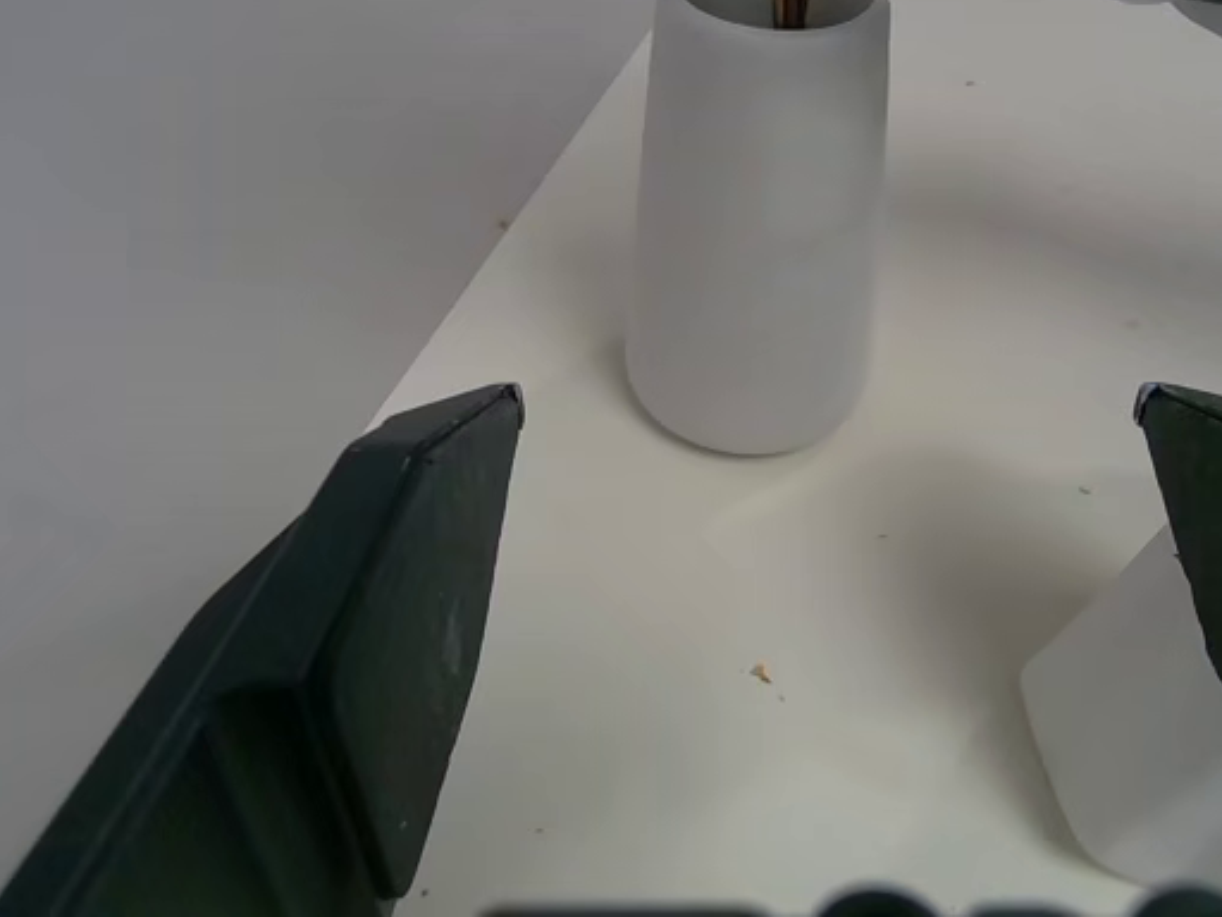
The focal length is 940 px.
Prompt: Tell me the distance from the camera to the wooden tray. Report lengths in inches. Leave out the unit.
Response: Can't see any wooden tray

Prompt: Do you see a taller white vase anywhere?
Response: Yes

